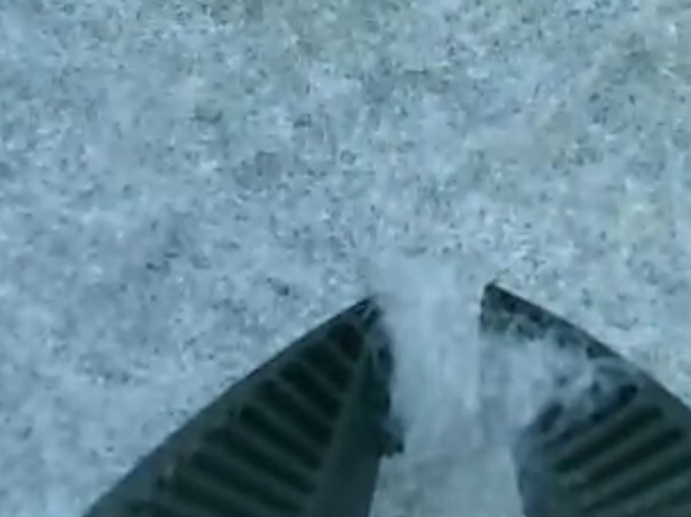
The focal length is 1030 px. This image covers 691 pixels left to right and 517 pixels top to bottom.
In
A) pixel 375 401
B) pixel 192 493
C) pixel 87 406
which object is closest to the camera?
pixel 192 493

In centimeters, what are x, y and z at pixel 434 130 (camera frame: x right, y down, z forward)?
(1.2, -1.7, 13.6)

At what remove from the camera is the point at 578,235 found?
133 mm

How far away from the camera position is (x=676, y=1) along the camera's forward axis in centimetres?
13.1

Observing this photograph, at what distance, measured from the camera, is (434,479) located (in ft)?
0.45

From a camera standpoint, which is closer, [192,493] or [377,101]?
[192,493]

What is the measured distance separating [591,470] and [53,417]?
78 millimetres

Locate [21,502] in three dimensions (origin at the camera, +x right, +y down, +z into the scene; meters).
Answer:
(-0.042, 0.032, 0.146)

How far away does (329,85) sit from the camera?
0.456 feet

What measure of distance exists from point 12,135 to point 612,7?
8.3 centimetres

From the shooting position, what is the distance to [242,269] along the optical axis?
0.462ft

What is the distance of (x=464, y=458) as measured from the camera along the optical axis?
0.441ft

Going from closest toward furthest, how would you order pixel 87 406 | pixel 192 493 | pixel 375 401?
pixel 192 493, pixel 375 401, pixel 87 406

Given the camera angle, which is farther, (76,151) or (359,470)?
(76,151)

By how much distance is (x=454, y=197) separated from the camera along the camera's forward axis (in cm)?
13.6

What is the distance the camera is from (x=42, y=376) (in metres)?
0.14

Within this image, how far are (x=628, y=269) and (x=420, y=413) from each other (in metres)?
0.03

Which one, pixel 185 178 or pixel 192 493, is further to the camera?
pixel 185 178

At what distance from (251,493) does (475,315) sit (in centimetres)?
4.3

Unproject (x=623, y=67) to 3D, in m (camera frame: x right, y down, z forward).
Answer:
(0.037, -0.025, 0.132)

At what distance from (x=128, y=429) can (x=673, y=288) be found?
7.4 centimetres

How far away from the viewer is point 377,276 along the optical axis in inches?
5.43

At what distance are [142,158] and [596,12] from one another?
0.06m
